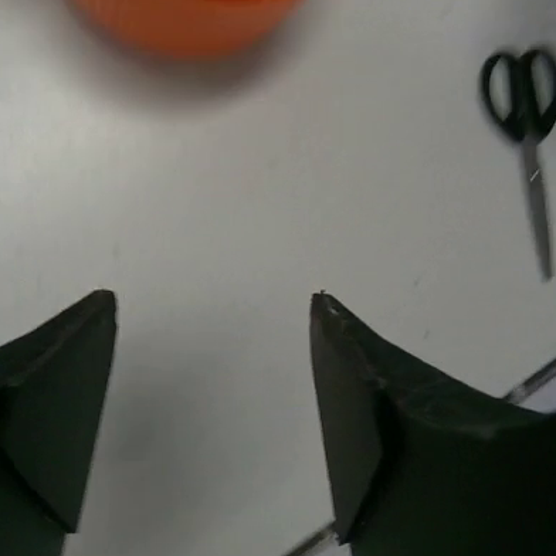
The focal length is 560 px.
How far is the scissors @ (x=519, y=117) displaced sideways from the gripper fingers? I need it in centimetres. 19.4 centimetres to the right
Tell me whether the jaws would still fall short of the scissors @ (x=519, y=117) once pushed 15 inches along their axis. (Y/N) N
